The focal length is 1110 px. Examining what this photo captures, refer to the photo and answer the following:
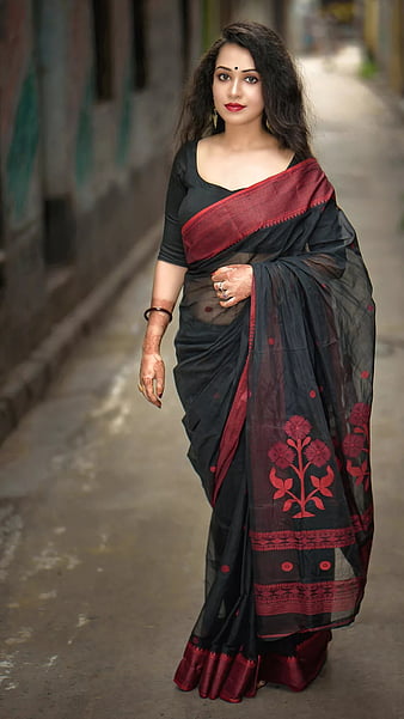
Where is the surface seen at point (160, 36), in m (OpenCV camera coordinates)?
(-0.42, -3.29, 11.30)

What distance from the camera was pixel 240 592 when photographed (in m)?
3.18

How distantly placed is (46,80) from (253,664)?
4737 mm

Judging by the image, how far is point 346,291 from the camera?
10.1 feet

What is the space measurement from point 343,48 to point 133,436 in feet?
134

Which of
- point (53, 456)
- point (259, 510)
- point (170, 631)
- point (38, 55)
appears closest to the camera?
point (259, 510)

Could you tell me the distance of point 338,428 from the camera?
3078 millimetres

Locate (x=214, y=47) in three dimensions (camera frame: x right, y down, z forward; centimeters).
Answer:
(3, -86, 307)

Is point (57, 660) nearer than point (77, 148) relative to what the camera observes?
Yes

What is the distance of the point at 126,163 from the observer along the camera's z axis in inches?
372

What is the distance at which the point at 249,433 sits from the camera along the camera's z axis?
301cm

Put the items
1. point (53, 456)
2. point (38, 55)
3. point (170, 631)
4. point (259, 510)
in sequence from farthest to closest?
1. point (38, 55)
2. point (53, 456)
3. point (170, 631)
4. point (259, 510)

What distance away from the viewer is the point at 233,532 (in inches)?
123

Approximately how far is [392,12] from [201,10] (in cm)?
1124

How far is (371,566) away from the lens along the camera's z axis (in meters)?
4.14

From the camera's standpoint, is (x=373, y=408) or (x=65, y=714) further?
(x=373, y=408)

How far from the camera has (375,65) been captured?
3120 centimetres

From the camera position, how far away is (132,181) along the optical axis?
9.80 metres

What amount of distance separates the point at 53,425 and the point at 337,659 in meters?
2.67

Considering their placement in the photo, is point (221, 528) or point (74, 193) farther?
point (74, 193)

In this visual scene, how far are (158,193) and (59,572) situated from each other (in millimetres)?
7699

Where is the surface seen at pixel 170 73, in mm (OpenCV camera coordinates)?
(-343, -3091, 11984)

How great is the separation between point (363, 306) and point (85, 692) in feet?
4.67
